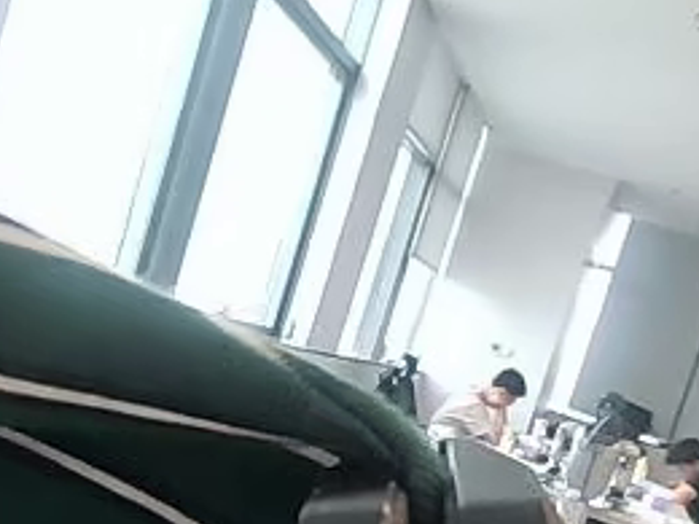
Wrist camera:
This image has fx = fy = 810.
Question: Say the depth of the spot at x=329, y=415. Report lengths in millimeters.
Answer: roughly 86 millimetres

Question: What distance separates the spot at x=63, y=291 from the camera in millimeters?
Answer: roughly 95 millimetres

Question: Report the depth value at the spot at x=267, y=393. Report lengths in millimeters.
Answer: roughly 89 millimetres

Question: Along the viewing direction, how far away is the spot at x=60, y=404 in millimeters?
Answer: roughly 95 millimetres

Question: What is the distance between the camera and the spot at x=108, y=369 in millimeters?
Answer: roughly 92 millimetres

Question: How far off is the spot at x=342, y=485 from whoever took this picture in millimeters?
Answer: roughly 78 millimetres

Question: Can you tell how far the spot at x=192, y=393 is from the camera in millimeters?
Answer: roughly 90 millimetres

